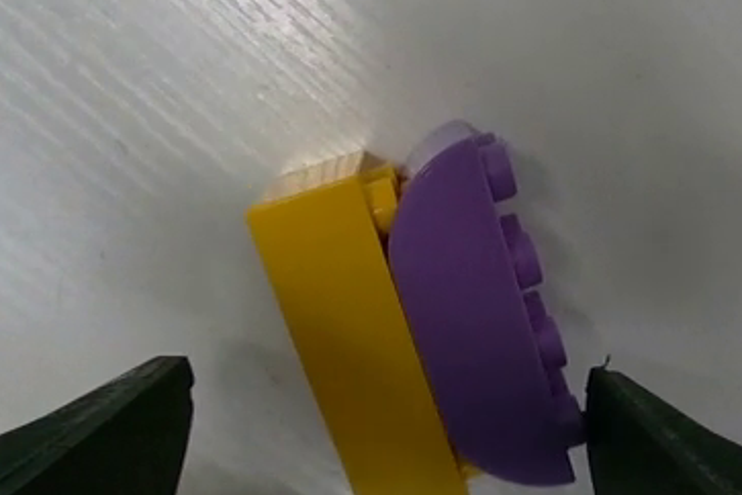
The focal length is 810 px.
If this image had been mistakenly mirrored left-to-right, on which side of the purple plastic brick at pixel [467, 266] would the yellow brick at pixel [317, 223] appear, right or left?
Right
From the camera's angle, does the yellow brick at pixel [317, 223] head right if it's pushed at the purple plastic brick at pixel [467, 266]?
Yes
